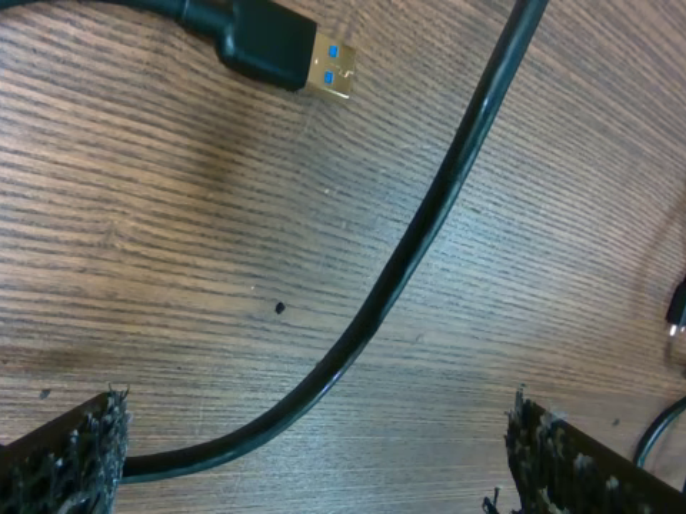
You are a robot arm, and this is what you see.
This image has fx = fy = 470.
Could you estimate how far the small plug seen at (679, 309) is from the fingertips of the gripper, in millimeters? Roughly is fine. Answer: approx. 220 millimetres
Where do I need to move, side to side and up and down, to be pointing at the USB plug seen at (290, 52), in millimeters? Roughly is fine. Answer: left 6 millimetres, up 68 millimetres
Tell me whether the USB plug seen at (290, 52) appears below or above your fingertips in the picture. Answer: above
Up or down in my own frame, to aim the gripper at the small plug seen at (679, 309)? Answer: down
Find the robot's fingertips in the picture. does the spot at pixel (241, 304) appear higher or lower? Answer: higher
